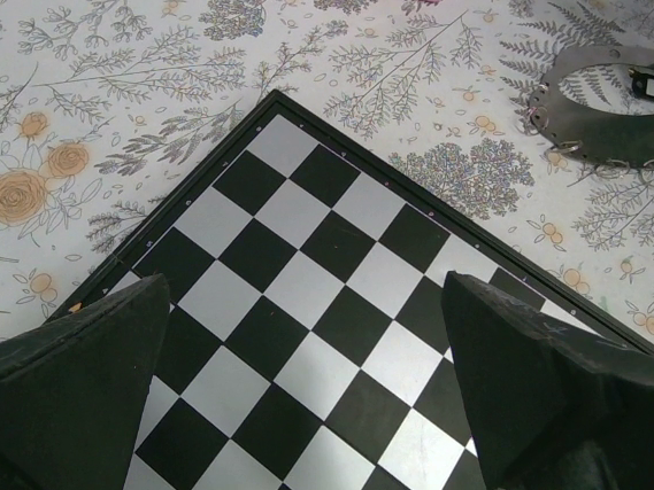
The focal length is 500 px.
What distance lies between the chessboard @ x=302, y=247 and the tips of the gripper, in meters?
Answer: Around 0.158 meters, I'd say.
